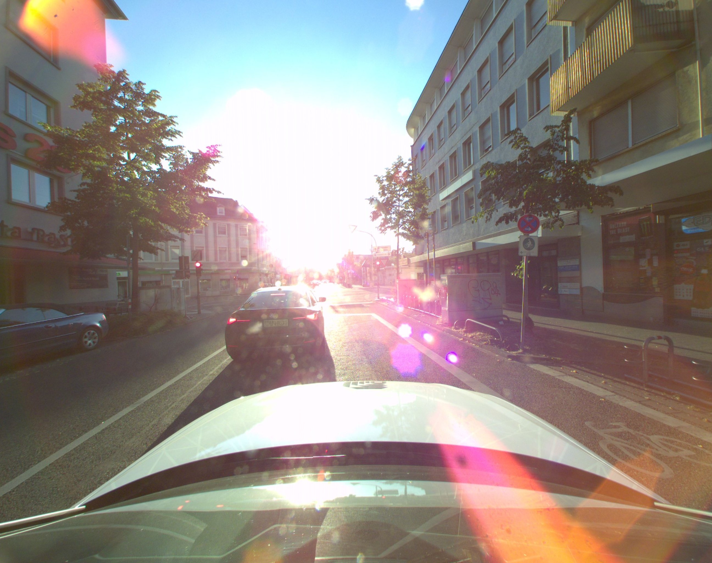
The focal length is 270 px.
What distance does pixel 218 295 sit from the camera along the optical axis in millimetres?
38629

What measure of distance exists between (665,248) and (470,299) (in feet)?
16.3

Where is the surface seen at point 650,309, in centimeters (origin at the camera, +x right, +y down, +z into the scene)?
(810, 82, 744)

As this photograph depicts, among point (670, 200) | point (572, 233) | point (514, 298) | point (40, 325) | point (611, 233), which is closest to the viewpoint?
point (40, 325)

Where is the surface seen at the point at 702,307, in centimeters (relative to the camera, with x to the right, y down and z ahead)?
(819, 65, 638)

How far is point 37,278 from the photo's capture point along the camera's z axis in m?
10.1

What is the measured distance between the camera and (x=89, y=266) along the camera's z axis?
401 inches

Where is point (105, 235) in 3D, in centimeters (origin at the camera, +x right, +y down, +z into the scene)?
(-948, -164, 986)

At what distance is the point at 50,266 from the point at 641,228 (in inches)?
717

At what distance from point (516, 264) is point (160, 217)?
15.6m

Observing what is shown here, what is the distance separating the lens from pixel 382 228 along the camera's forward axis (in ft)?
53.1

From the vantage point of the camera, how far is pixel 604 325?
742 centimetres

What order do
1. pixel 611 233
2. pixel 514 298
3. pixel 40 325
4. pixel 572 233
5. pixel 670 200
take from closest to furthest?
pixel 40 325 → pixel 670 200 → pixel 611 233 → pixel 572 233 → pixel 514 298

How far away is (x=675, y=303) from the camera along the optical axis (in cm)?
693

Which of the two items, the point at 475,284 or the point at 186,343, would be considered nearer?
the point at 186,343

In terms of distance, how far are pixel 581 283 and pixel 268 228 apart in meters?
53.1

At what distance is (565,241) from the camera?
994cm

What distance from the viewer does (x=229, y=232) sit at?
3953cm

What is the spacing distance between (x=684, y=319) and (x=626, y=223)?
2927 millimetres

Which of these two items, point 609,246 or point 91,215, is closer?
point 609,246

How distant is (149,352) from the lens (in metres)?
6.50

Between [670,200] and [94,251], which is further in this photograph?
[94,251]

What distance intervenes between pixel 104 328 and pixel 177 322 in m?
3.44
